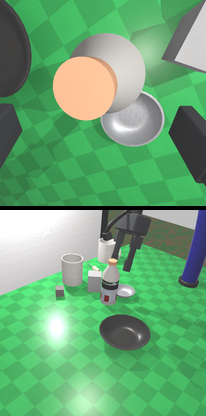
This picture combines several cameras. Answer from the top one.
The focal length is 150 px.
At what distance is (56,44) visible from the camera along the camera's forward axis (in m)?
0.233

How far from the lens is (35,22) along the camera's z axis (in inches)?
9.04

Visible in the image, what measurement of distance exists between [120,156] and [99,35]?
225 millimetres

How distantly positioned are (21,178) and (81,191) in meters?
0.157

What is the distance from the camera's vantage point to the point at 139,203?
0.295 m

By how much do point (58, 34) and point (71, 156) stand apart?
0.757 ft

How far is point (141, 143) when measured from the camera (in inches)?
9.11

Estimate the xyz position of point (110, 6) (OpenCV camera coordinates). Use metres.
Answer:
(0.011, -0.133, 0.204)

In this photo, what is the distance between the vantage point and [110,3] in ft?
0.666

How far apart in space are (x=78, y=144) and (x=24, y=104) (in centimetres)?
13.4

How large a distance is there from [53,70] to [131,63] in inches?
7.37

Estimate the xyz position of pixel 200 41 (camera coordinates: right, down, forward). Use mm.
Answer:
(86, -55, 136)

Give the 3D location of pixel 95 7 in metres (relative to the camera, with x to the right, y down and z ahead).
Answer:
(-0.012, -0.136, 0.208)

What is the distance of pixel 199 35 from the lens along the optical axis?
135mm

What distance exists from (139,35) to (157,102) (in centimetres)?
9.7

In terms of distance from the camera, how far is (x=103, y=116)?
0.232 metres

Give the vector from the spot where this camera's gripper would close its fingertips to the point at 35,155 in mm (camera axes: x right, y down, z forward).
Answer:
(-144, 106, 214)

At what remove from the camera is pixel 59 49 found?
0.235m

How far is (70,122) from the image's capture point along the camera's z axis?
0.892 ft
